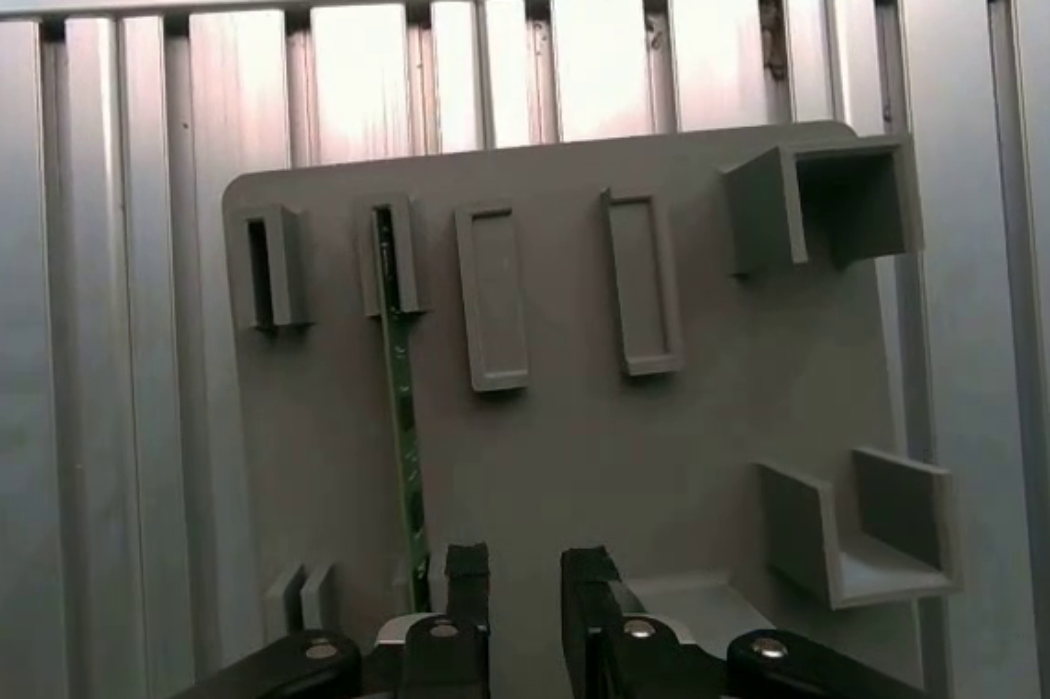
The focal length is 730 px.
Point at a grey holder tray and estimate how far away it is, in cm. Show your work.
Pixel: (648, 329)
Opposite edges: (249, 463), (887, 404)
Size in pixels = √((887 - 249)² + (463 - 404)²) = 641 px
True size ≈ 20.4 cm
Depth = focal length · true size / size in pixels = 730 · 20.4 / 641 = 23.2 cm
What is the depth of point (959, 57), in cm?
24.6
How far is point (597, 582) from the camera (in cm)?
13.5
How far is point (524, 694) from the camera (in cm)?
22.8
